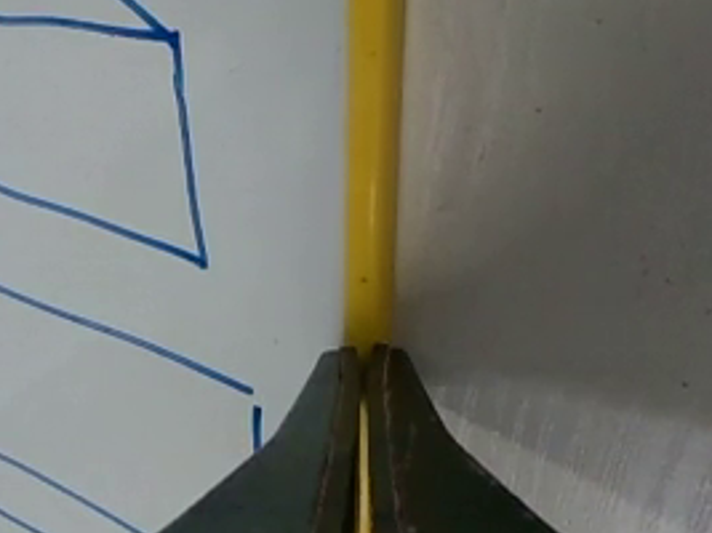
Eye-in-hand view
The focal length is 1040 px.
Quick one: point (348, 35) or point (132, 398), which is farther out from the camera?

point (132, 398)

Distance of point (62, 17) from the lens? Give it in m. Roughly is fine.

0.16

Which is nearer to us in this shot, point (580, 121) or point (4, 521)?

point (580, 121)

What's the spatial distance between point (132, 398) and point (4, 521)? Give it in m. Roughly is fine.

0.07

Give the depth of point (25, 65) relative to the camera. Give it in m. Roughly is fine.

0.17

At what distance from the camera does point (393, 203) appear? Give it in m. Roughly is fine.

0.14

